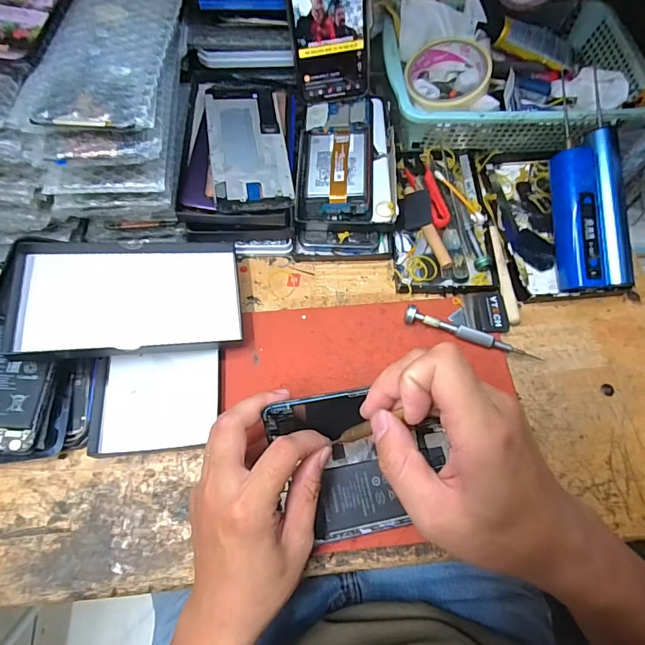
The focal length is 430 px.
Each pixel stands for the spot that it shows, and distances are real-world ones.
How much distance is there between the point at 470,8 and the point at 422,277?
0.995 ft

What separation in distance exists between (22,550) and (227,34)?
0.483 metres

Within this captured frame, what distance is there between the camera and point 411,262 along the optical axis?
1.366 ft

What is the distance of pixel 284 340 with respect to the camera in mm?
385

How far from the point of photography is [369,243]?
16.82 inches

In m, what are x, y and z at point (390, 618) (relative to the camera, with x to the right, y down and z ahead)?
(0.063, 0.277, 0.399)

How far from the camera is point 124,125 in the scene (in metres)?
0.287

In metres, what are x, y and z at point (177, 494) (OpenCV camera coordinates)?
(-0.115, 0.136, 0.336)

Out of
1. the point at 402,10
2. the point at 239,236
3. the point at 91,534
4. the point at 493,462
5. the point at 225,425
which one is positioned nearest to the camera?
the point at 493,462

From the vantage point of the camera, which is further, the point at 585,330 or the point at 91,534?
the point at 585,330

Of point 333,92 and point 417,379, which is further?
point 333,92

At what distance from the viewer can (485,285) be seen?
410 millimetres

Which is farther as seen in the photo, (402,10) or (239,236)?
(402,10)

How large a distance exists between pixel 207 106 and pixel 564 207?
1.156 ft

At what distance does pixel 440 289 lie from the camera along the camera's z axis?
0.405 m

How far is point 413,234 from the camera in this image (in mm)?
436

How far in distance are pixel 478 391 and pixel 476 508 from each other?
0.186ft

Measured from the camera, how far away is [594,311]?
1.337 ft

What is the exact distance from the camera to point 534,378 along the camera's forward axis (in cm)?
38.1

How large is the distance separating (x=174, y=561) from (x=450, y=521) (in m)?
0.218

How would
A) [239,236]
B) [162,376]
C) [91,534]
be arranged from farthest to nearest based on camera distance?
[239,236]
[162,376]
[91,534]

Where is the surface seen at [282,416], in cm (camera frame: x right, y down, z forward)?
(-2.7, 6.4, 29.0)

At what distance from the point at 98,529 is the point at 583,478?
38.5 cm
